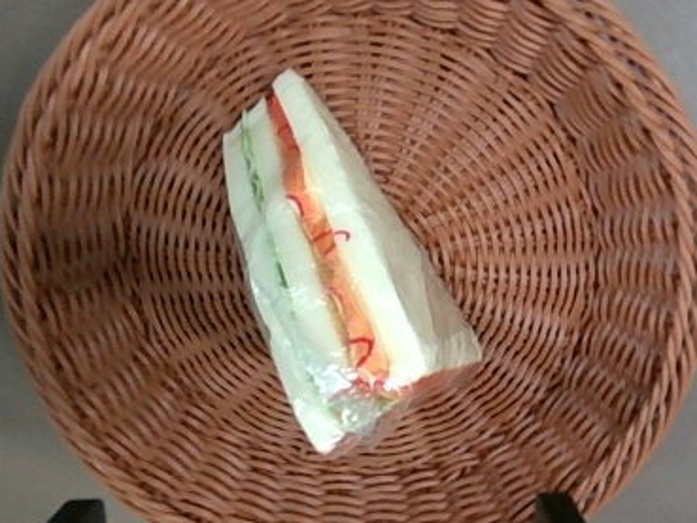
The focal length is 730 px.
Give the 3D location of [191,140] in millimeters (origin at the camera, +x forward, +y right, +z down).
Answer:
(334, -69, -54)

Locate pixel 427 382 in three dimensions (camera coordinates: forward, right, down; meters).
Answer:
(0.248, 0.027, 0.041)

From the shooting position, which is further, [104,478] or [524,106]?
[104,478]

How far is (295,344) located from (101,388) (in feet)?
0.435

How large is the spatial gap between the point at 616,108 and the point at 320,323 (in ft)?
0.469

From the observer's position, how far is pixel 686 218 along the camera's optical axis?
0.898ft

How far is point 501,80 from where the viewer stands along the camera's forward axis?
12.24 inches

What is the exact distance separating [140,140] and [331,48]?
95 millimetres

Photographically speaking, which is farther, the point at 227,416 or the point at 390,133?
the point at 227,416

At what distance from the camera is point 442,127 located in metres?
0.317

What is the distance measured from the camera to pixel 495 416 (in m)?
0.352

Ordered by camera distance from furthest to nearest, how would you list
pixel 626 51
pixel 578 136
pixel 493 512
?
pixel 493 512, pixel 578 136, pixel 626 51

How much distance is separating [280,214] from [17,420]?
0.212m

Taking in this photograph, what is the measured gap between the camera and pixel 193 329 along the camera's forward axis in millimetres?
358

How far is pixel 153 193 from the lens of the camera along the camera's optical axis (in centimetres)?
34.3

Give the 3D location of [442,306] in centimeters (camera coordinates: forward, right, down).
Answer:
(28.7, 3.8, 1.8)

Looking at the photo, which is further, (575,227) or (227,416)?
(227,416)

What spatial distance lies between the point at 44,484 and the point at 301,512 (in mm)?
145

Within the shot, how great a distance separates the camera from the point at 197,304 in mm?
353

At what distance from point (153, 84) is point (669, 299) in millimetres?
234

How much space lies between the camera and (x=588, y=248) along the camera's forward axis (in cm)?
32.7

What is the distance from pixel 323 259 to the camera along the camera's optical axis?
25.8 cm

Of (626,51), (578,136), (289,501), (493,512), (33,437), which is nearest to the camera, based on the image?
(626,51)
